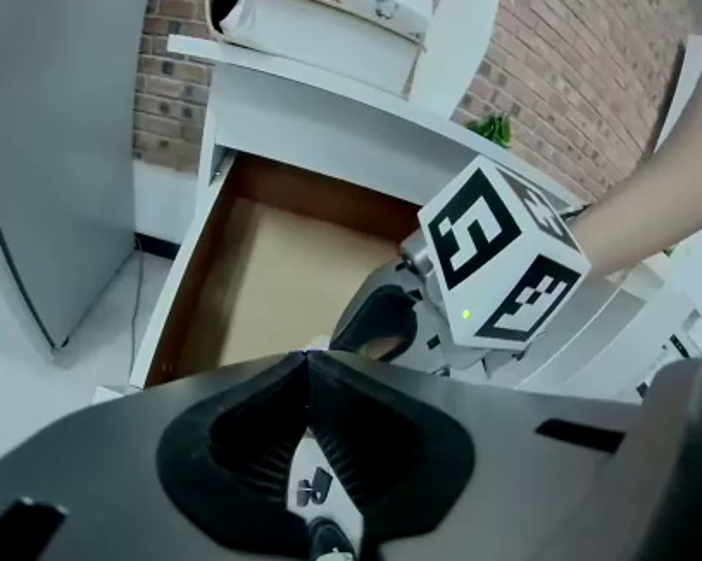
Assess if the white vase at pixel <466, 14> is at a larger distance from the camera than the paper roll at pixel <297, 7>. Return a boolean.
True

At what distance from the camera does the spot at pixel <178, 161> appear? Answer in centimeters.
The depth is 65.1 cm.

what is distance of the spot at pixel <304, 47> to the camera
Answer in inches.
5.1 in from the camera.

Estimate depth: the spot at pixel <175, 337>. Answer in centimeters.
21.9 cm, roughly.

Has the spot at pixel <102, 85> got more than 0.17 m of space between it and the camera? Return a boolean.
True

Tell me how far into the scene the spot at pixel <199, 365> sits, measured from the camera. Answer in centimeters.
26.1 cm from the camera.

